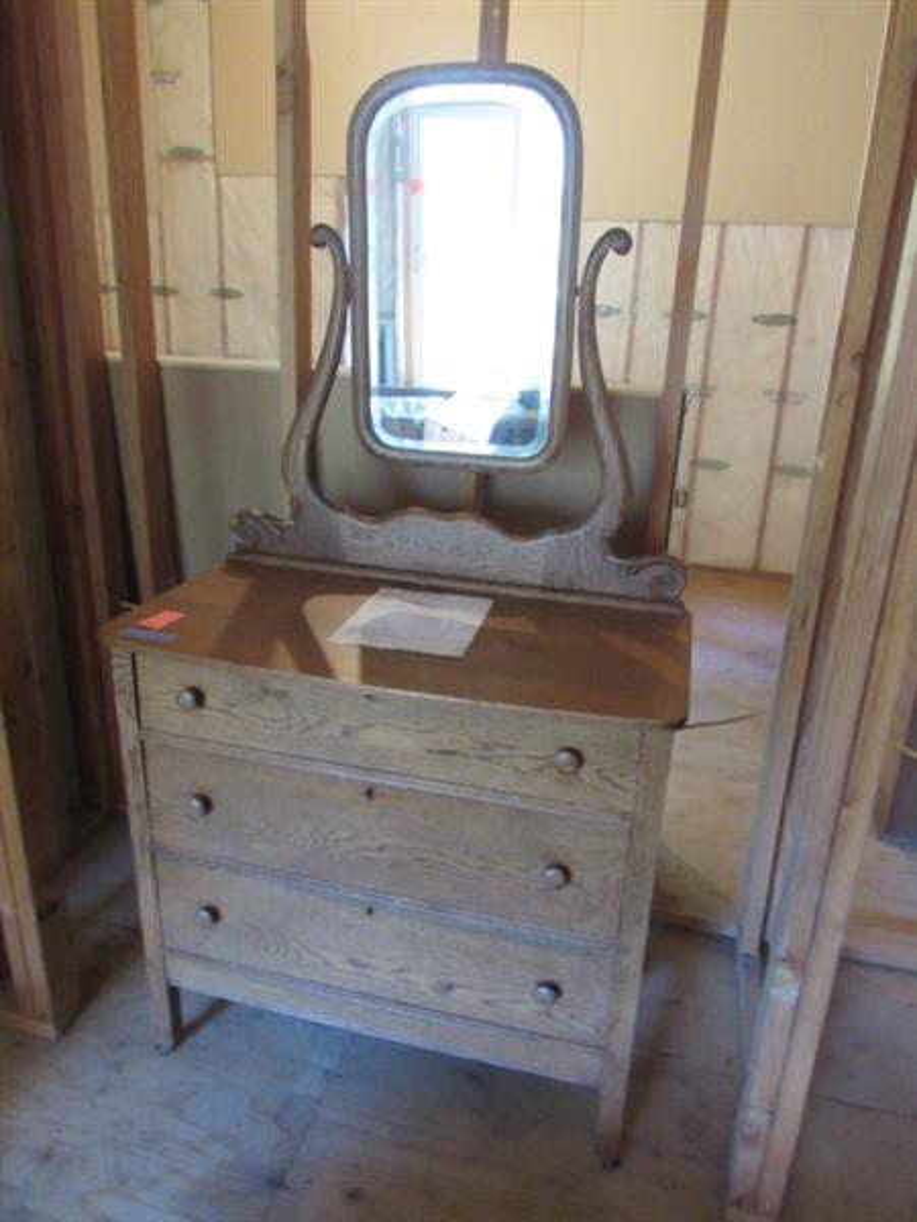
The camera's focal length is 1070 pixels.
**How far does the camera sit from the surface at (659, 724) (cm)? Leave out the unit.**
155.2

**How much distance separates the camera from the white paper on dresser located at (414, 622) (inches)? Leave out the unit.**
72.8

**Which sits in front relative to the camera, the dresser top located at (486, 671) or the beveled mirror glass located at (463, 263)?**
dresser top

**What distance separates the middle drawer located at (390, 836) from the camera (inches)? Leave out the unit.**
69.5

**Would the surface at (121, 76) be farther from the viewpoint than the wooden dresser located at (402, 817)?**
Yes

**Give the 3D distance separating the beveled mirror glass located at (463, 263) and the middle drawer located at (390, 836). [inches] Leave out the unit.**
41.5

